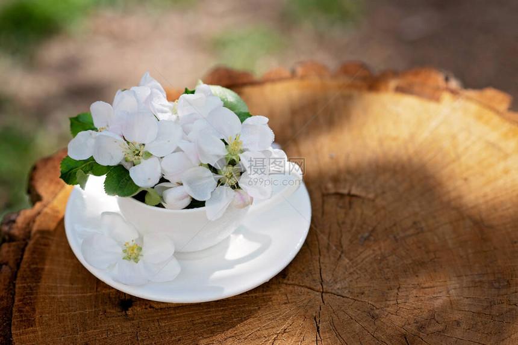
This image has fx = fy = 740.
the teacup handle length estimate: 3.4 centimetres
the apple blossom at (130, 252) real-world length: 5.3 centimetres
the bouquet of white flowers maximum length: 10.2 centimetres
